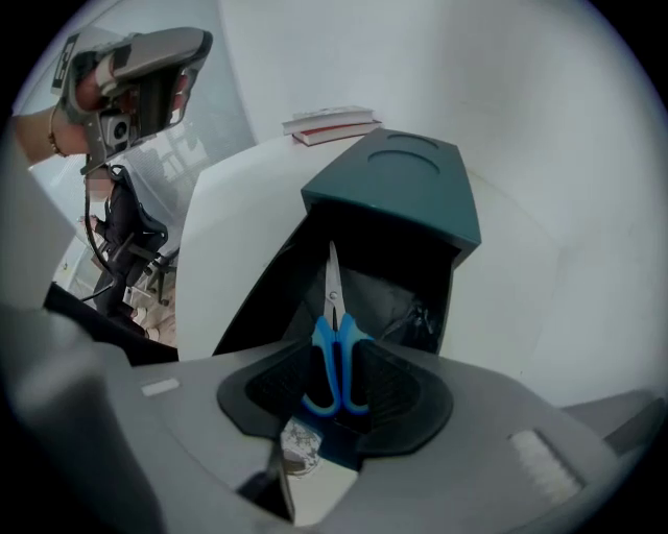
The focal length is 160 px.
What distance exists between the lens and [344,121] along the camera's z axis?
355 mm

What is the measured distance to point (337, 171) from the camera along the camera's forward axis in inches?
5.81

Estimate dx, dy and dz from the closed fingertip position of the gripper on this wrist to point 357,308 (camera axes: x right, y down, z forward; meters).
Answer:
(0.029, -0.009, 0.047)

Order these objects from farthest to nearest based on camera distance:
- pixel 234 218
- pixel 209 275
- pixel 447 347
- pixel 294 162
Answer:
1. pixel 294 162
2. pixel 234 218
3. pixel 209 275
4. pixel 447 347

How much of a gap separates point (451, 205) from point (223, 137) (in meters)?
1.563

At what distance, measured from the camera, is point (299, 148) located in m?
0.406

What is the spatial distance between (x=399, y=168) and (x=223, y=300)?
244 millimetres

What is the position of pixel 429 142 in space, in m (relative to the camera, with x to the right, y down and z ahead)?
(0.149, -0.195, 0.192)

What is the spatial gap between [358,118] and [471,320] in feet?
1.767

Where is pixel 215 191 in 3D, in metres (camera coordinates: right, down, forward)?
(-0.310, -0.188, 0.327)

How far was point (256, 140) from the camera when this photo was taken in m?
1.002

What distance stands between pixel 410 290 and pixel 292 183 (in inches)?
11.16

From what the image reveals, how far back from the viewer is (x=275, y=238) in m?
0.205

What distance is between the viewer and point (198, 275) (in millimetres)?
179

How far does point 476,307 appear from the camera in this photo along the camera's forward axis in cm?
12.8

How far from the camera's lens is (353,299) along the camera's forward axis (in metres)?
0.158

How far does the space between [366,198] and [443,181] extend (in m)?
0.090

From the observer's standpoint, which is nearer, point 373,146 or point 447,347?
point 447,347

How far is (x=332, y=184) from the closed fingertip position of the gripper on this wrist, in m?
0.131

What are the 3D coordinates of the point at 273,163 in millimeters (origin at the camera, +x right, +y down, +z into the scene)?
(-167, -272, 367)

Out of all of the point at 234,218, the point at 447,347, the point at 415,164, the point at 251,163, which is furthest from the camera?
the point at 251,163

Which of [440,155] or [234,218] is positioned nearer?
[440,155]

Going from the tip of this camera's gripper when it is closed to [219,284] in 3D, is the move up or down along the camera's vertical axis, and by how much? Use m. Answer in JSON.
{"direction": "up", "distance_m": 0.028}

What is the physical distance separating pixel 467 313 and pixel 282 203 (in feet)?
0.966

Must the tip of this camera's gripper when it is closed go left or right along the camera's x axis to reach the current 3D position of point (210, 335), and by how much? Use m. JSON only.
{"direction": "left", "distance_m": 0.128}

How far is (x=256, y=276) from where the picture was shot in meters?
0.172

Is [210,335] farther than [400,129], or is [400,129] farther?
[400,129]
